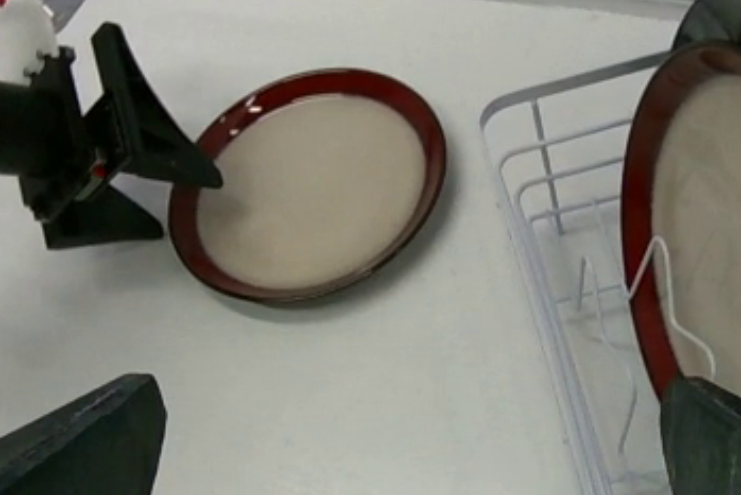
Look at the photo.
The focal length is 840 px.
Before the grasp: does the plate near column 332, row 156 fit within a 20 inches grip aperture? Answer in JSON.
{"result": true}

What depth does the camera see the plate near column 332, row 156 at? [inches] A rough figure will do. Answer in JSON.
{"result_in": 24}

